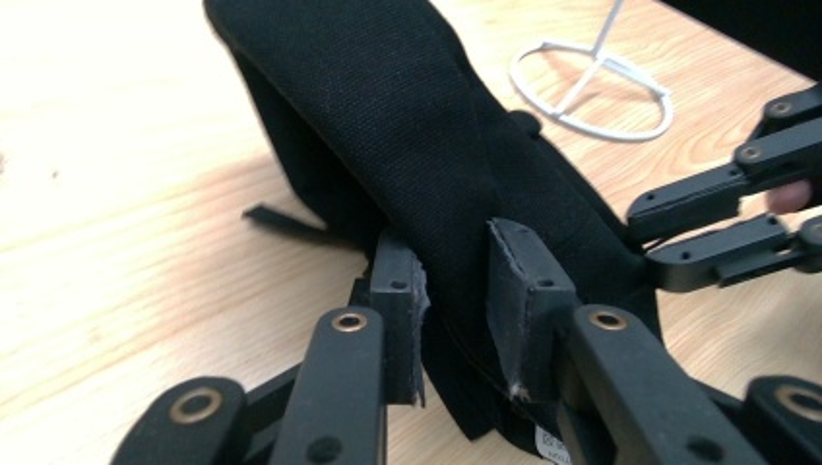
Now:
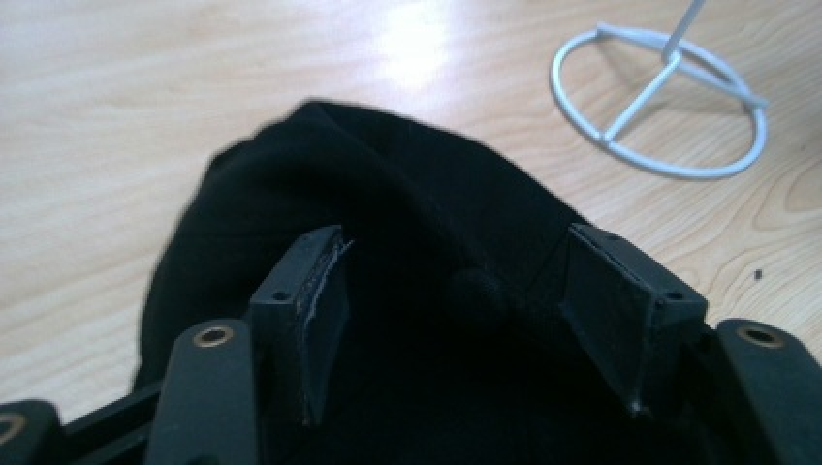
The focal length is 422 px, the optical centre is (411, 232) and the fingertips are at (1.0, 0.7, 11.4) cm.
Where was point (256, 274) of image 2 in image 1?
[333, 137]
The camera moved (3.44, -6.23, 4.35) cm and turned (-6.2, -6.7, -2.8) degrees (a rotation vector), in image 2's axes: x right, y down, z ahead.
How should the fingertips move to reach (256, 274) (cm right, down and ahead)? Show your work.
Match in image 1: (333, 137)
Lens distortion: small
Without the rotation = (333, 137) rotated by (6.2, 6.7, 2.8) degrees = (387, 87)
Parallax in y = 87 − 274 = -187 px
Pixels from centre = 87 − 232 = -145 px
Depth = (focal length × move down − pixels from centre × move ahead) ÷ parallax = (422 × (-6.23) − (-145) × 4.35) ÷ (-187) = (-2629.06 − (-630.75)) ÷ (-187) = -1998.31 ÷ (-187) = 10.7 cm
Right of the camera = (x − centre x) × depth ÷ focal length = (256 − 411) × 10.7 ÷ 422 = -3.9 cm
Down from the camera = (y − centre y) × depth ÷ focal length = (274 − 232) × 10.7 ÷ 422 = 1.1 cm
Offset = (right, down, depth) − fingertips = (-3.9, 1.1, 10.7) − (1.0, 0.7, 11.4) = (-4.9, 0.4, -0.7) cm
If I closed now, would that point be between the fingertips? maybe
